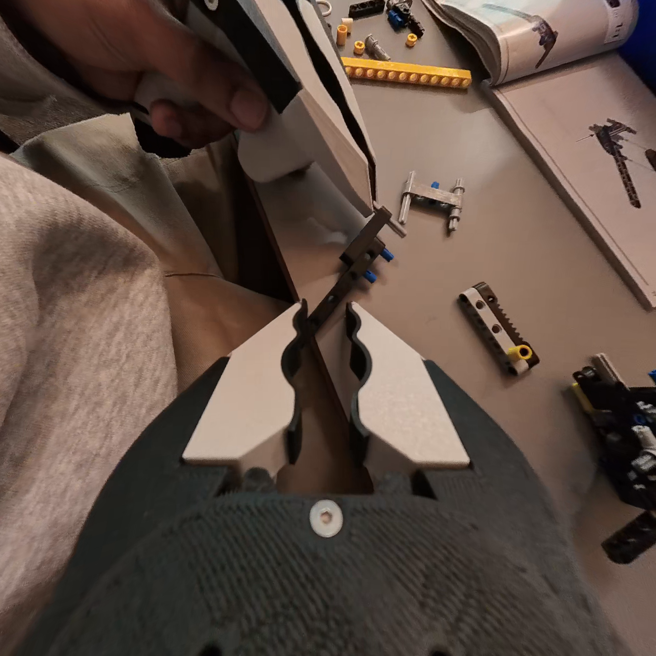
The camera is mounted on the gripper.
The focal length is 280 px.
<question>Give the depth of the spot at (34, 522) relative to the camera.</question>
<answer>8.8 centimetres</answer>
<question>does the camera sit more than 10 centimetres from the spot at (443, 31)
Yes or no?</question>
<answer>Yes</answer>
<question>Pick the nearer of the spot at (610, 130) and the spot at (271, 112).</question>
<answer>The spot at (271, 112)</answer>
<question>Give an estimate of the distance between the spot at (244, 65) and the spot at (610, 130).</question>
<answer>26.4 centimetres</answer>
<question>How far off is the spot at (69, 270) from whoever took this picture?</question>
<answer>11.2 centimetres</answer>
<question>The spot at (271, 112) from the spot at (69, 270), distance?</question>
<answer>11.0 centimetres</answer>
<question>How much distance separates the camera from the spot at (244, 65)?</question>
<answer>11.4 centimetres</answer>
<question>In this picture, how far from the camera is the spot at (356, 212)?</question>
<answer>17.4 centimetres</answer>
